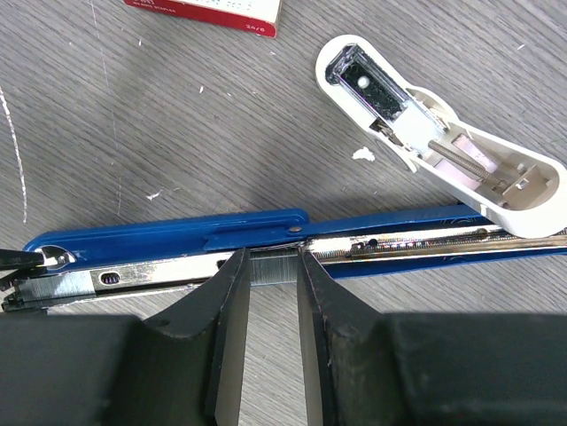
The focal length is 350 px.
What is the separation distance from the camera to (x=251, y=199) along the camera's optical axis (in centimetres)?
17.5

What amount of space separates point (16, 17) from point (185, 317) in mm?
172

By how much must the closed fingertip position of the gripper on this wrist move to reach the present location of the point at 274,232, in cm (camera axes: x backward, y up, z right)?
(-1.2, 1.1, 0.0)

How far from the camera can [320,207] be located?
0.174 metres

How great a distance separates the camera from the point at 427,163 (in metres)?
0.136

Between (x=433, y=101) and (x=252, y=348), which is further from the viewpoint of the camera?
(x=252, y=348)

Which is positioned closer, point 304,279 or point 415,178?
point 304,279

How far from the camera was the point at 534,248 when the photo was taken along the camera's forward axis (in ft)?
0.486

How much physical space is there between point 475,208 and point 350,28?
95mm

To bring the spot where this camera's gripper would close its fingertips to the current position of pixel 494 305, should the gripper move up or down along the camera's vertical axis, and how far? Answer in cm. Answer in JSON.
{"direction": "down", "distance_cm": 2.9}

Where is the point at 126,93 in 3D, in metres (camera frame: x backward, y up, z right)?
(-0.165, 0.059, -0.073)

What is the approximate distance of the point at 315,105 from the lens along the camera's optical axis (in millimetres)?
163

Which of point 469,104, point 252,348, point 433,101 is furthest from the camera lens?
point 252,348

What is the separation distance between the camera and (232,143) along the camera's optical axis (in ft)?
0.553

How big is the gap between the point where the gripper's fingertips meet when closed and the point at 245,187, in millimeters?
43

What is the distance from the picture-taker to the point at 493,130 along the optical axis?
16.3cm

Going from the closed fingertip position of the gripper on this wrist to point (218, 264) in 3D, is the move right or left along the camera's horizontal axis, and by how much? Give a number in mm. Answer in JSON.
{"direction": "left", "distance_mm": 25}

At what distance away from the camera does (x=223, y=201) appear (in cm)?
17.6

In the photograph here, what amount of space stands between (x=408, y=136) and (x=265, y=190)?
7.0cm

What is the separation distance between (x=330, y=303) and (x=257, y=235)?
79 mm

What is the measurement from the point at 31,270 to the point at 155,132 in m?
0.085

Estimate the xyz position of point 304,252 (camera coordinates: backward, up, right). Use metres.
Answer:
(-0.141, -0.014, 0.010)

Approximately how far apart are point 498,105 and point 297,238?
0.368 ft

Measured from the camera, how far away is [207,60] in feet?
0.525

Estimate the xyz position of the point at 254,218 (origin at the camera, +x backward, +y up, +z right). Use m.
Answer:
(-0.170, -0.001, -0.012)

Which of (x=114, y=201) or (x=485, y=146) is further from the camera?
(x=114, y=201)

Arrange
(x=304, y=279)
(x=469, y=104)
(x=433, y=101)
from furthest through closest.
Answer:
(x=469, y=104) → (x=433, y=101) → (x=304, y=279)
